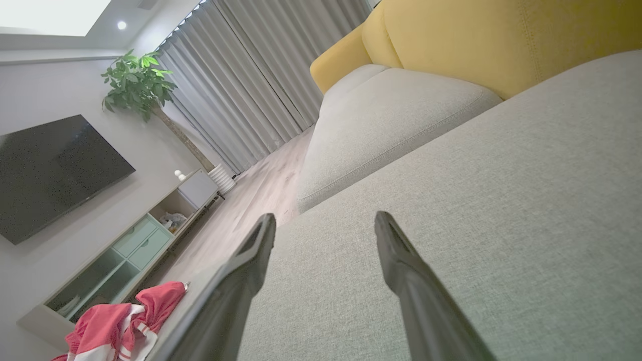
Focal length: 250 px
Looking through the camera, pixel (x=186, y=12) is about 303.3 centimetres away.
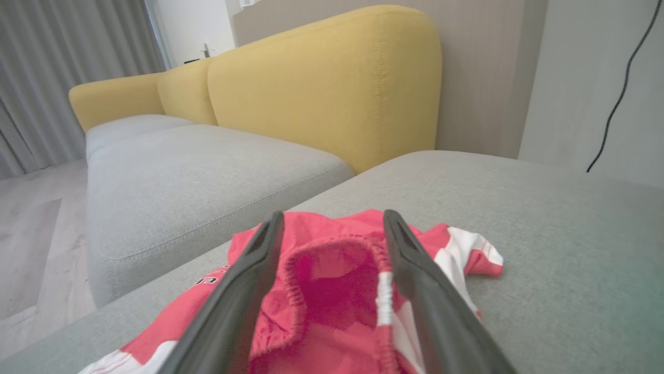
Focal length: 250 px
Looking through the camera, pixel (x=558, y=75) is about 73.6 centimetres away.
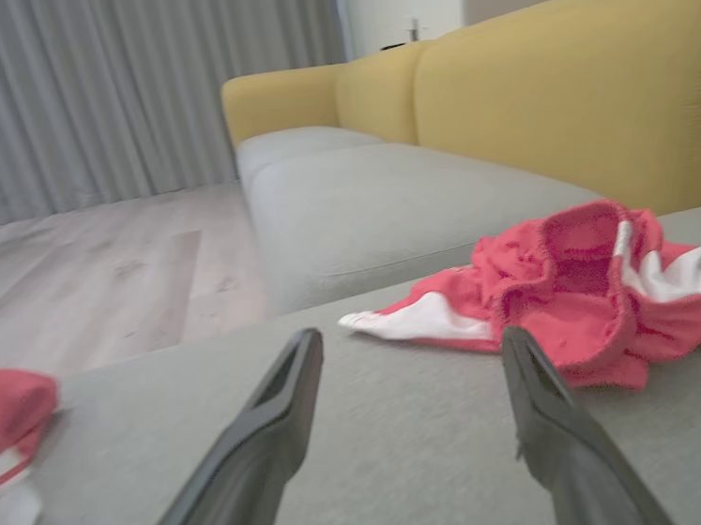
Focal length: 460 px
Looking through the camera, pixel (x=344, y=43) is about 355.2 centimetres away.
